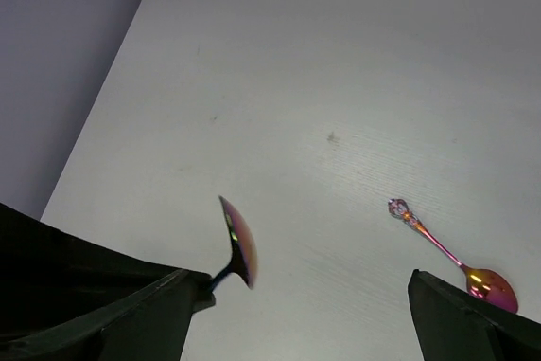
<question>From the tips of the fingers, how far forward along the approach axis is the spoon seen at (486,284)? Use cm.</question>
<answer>10.6 centimeters</answer>
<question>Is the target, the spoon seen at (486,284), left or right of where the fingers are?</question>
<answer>right</answer>
